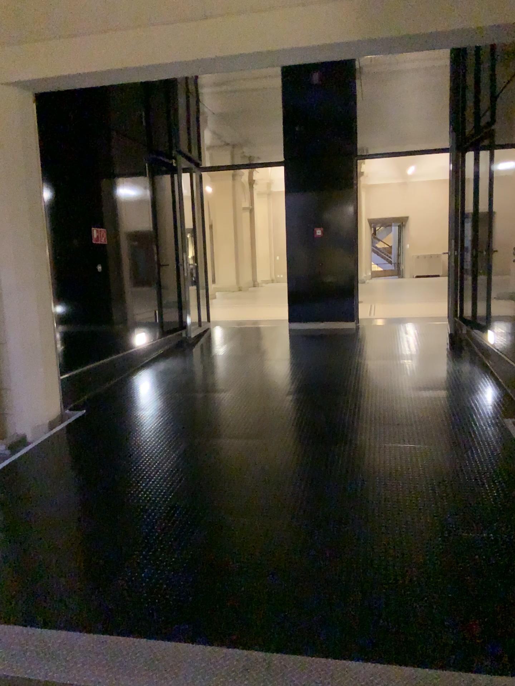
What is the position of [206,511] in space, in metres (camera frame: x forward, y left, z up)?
(3.22, 0.28, -1.00)

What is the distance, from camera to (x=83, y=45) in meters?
4.29

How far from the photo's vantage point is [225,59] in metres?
4.24

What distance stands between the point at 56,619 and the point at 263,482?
150 cm

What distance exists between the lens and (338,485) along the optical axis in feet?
11.4

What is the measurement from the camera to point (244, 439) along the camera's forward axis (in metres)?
4.24

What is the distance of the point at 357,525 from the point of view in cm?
299

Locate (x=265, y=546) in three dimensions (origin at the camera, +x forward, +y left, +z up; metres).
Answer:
(2.85, -0.05, -1.06)

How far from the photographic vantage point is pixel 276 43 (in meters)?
4.12

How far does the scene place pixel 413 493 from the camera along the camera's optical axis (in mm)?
3297

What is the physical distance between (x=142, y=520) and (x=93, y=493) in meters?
0.52

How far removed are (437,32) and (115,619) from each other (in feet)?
13.2

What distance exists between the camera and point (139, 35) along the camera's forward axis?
169 inches

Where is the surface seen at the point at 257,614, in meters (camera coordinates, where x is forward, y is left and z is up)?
(2.34, 0.00, -1.14)

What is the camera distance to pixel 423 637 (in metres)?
2.16

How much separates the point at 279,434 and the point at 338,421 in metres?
0.51

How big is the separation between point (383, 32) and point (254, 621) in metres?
3.76
